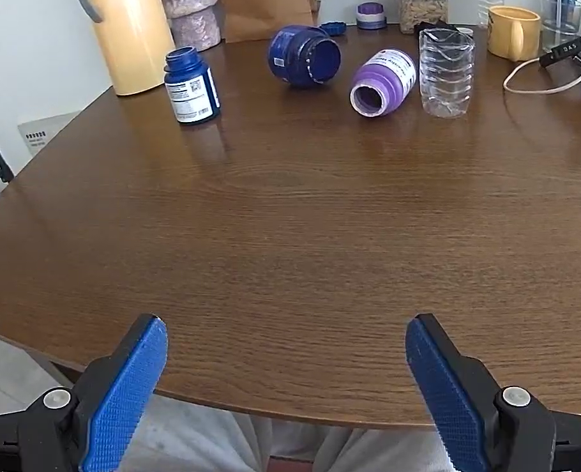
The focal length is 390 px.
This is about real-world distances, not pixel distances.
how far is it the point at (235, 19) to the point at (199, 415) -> approx. 761 millimeters
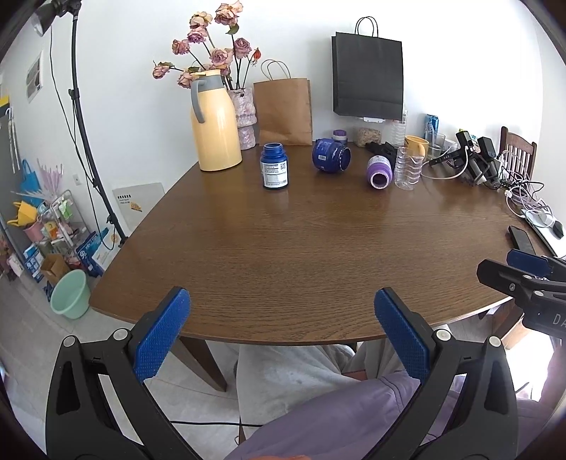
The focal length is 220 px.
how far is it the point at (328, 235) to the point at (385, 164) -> approx. 244 millimeters
